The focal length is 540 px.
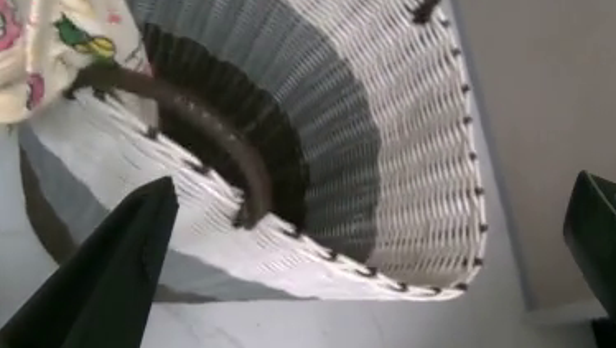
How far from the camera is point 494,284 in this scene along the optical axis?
106.5 centimetres

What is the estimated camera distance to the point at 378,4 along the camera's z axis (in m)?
0.544

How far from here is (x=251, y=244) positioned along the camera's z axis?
0.389 m

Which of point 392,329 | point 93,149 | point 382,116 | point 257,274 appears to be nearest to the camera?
point 93,149

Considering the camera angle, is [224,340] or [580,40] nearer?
[224,340]

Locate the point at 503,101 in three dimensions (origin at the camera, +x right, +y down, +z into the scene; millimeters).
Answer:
(432, -161, 1166)

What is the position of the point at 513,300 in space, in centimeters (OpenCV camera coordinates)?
(42.9, 26.5, 108.2)

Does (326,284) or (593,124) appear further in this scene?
(593,124)

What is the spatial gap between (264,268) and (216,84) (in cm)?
37.4

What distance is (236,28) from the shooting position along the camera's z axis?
67.2 centimetres

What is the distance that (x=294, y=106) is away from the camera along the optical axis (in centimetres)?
73.0

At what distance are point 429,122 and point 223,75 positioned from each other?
0.320 m

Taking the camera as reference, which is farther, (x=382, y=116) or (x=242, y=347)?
(x=242, y=347)

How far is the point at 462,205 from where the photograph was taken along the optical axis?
49.1 centimetres

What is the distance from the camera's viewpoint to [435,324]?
0.966 meters

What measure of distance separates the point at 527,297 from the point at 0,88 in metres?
1.079

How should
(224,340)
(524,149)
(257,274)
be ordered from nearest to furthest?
(257,274), (224,340), (524,149)

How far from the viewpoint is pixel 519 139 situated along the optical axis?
3.700ft

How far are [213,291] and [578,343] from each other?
37.81 inches

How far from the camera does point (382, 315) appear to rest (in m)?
0.915

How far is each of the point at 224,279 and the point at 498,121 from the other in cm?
86.6

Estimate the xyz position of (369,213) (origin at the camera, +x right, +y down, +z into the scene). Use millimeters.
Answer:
(70, 45, 604)

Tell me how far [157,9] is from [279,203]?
0.954 feet
